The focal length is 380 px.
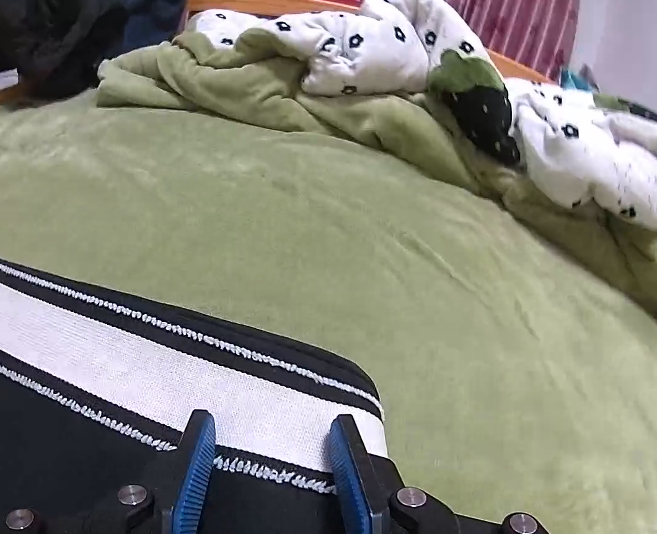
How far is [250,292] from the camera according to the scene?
246 mm

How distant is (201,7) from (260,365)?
96.6cm

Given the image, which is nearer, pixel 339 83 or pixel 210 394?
pixel 210 394

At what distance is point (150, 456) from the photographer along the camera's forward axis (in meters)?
0.096

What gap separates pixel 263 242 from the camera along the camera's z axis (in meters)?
0.298

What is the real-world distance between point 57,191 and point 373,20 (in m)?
0.514

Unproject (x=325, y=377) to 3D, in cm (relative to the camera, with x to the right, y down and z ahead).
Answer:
(-0.1, 3.6, 12.2)

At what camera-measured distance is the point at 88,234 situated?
25.9cm

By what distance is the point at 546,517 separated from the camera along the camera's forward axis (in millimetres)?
157

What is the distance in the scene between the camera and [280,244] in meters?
0.301

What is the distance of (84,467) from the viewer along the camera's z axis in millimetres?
88

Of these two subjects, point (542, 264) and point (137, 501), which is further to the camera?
point (542, 264)

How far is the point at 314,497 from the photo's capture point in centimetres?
9.5

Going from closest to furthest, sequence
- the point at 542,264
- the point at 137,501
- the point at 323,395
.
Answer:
the point at 137,501 → the point at 323,395 → the point at 542,264

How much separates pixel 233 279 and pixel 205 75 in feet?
1.554

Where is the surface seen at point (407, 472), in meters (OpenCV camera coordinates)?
(0.042, 0.099, 0.166)

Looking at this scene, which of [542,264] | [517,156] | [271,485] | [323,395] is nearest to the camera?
[271,485]

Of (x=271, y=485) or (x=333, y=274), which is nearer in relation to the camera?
(x=271, y=485)

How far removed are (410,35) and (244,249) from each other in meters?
0.485

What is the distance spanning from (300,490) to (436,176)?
539 millimetres

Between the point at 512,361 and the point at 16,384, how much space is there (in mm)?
301

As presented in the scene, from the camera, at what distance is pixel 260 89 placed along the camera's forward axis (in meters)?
0.563

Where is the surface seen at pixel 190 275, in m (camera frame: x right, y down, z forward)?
(-0.092, 0.004, 0.246)
